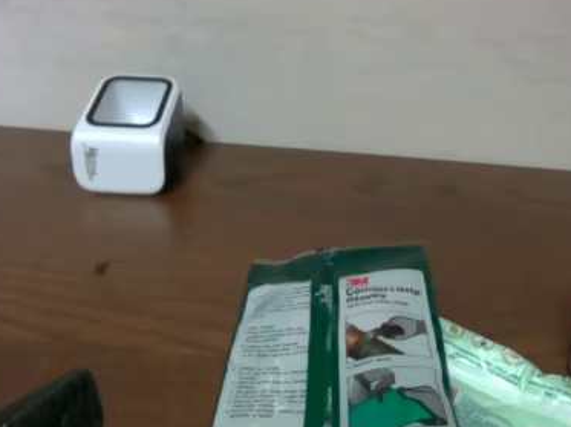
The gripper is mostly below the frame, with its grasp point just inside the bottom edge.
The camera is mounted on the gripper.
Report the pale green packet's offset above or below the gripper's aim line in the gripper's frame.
13.3 centimetres down.
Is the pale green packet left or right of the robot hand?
Right.
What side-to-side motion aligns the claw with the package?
0.5 centimetres to the left.
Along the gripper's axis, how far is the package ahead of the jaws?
15.1 centimetres.
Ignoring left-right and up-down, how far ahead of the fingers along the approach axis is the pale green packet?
13.0 centimetres.
